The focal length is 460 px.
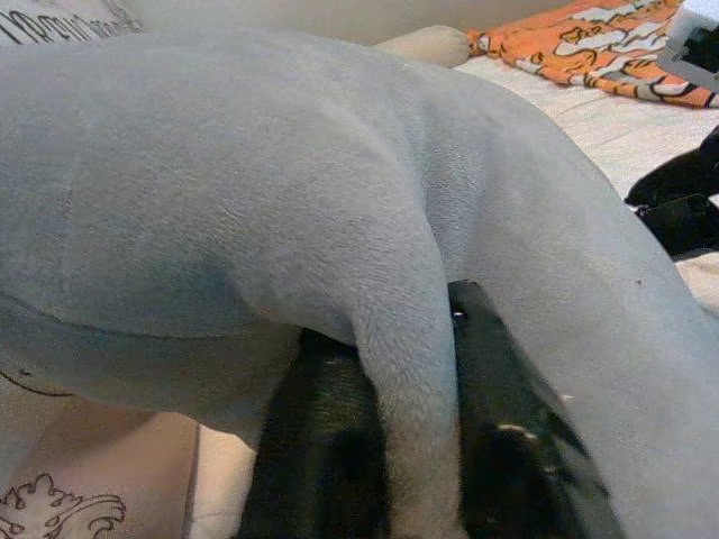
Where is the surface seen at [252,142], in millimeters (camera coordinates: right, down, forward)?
(-18, -21, 75)

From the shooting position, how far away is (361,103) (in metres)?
0.10

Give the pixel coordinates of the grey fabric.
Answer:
(337,202)

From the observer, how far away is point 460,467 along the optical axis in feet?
0.20

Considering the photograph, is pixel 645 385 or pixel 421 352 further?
pixel 645 385

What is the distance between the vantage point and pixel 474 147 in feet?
0.40

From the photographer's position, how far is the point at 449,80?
0.14 meters

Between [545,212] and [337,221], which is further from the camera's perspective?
[545,212]

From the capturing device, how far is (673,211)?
214 millimetres

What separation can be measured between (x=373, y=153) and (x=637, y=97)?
747 millimetres

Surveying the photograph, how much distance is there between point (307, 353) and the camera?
0.07 m

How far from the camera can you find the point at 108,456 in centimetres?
26.3

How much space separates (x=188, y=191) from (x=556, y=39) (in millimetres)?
1139

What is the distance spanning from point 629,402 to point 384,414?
6.8cm

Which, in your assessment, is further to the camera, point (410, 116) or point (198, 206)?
point (410, 116)

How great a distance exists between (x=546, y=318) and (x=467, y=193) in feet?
0.12

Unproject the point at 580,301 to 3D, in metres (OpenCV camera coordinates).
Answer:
(0.053, 0.008, 0.111)

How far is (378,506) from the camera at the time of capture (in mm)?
62
